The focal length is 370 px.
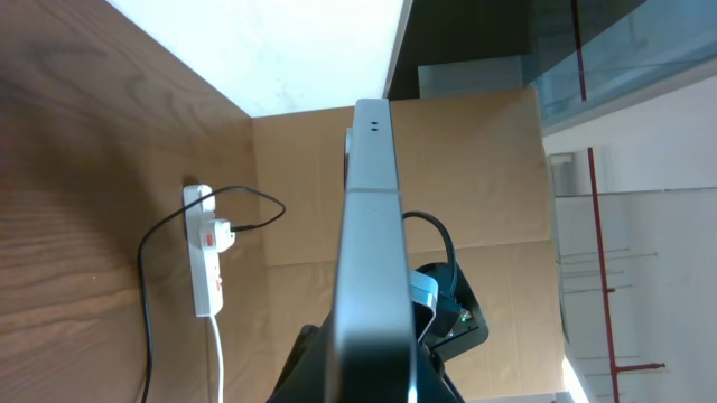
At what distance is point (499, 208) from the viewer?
3.172ft

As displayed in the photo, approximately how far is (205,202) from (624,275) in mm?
3574

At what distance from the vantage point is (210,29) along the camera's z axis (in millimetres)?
518

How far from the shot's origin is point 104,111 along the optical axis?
1.307ft

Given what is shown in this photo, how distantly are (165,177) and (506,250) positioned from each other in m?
0.822

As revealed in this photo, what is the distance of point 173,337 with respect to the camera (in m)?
0.491

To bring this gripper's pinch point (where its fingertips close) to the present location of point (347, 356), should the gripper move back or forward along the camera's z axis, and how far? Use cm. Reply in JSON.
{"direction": "back", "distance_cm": 4.2}

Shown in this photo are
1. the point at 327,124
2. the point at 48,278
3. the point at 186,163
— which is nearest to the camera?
the point at 48,278

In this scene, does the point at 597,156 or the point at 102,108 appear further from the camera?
the point at 597,156

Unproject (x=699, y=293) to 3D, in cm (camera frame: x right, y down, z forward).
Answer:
(258.4, 70.3, 275.8)

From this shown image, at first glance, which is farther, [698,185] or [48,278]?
[698,185]

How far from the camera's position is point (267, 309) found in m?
0.979

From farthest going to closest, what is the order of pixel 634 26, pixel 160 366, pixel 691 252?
pixel 691 252
pixel 634 26
pixel 160 366

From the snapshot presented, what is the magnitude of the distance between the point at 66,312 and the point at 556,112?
345.1cm

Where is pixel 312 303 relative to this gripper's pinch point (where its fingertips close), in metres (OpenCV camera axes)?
(-0.136, 0.246, 0.905)

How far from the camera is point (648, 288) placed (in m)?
3.051

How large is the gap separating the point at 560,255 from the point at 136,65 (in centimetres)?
339.5

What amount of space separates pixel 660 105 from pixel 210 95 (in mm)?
2233

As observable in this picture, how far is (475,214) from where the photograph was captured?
96.8cm

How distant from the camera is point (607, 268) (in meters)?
3.078

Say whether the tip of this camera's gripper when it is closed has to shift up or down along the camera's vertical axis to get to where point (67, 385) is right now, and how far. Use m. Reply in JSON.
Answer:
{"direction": "down", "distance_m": 0.126}

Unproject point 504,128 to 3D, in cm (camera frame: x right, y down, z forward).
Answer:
(38.0, -19.7, 96.5)

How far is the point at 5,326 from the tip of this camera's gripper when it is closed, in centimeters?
31.7

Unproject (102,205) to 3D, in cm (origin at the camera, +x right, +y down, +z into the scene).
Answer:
(-27.3, 0.3, 37.9)

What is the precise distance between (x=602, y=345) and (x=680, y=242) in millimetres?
1049

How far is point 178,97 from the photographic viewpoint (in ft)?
1.906

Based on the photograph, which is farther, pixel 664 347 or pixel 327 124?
pixel 664 347
